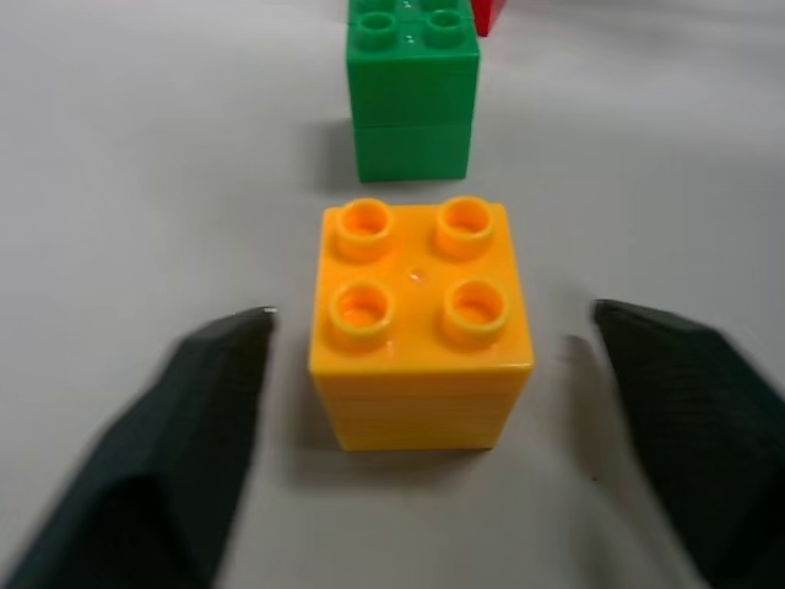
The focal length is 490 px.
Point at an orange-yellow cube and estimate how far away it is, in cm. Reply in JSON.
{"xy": [420, 322], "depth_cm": 7.8}
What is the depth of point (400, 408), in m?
0.082
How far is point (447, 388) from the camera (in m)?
0.077
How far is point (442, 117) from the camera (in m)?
0.121
